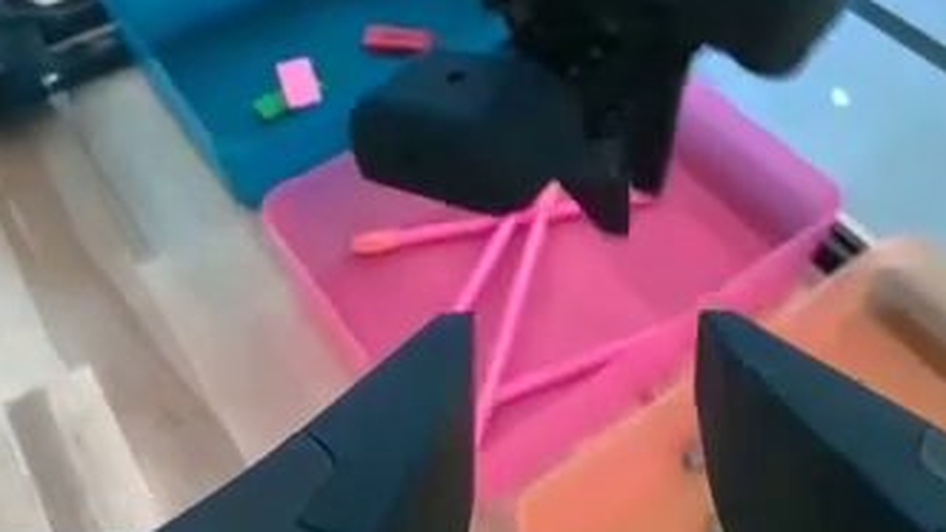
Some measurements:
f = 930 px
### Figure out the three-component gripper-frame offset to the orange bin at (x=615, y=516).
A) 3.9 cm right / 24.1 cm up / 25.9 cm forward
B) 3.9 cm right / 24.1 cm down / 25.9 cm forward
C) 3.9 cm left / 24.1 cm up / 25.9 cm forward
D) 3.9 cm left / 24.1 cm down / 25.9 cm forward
B

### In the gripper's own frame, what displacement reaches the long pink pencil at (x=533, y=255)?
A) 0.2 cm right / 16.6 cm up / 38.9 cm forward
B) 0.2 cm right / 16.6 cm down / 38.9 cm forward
B

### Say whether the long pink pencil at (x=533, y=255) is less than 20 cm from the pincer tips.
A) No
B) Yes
A

